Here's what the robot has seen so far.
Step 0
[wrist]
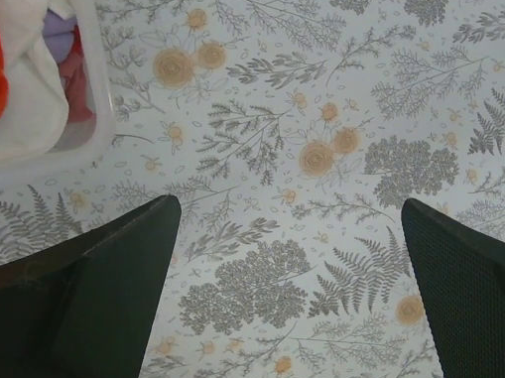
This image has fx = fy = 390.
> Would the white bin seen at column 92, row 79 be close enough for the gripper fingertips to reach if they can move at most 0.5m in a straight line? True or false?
true
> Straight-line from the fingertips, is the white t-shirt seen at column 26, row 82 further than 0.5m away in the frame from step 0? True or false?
false
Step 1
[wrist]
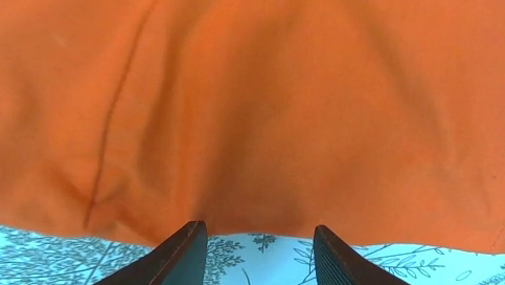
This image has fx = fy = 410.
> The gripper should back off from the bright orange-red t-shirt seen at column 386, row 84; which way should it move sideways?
left
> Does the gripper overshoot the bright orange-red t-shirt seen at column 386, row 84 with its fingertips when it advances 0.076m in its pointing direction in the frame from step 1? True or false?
true
